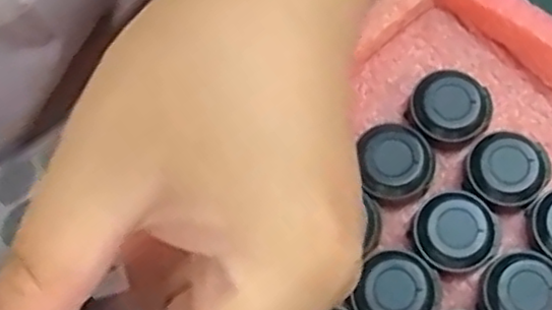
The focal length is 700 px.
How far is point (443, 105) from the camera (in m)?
0.260
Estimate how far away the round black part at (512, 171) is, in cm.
25.9
